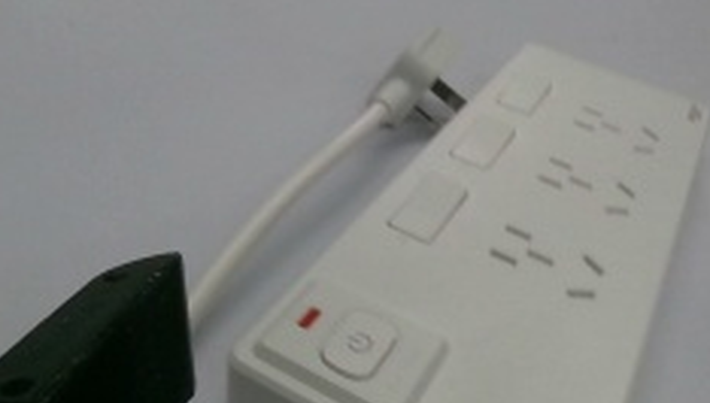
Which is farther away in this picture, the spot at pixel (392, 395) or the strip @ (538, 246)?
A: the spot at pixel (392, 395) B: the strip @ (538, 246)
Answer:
B: the strip @ (538, 246)
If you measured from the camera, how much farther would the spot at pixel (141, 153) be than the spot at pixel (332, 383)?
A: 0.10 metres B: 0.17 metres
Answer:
A: 0.10 metres
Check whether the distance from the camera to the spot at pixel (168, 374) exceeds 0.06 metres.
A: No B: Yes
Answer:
B: Yes
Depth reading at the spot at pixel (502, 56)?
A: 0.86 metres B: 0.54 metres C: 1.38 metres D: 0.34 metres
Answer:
D: 0.34 metres
